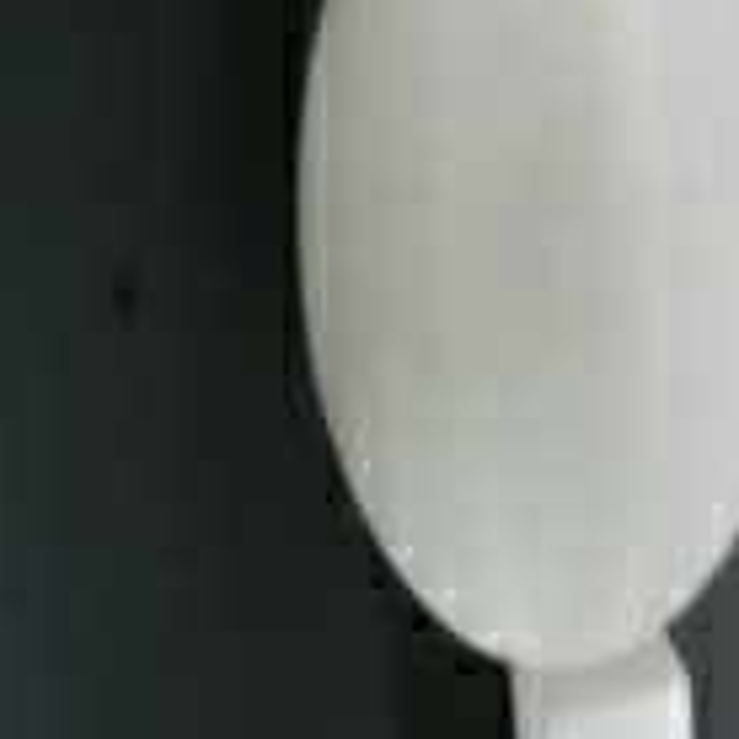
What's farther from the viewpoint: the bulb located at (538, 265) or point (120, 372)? point (120, 372)
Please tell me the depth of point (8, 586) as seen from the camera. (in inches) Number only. 5.4
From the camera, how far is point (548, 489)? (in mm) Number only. 92
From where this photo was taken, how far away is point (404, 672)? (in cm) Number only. 14.4
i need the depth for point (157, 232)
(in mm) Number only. 131
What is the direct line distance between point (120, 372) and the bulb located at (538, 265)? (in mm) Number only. 73
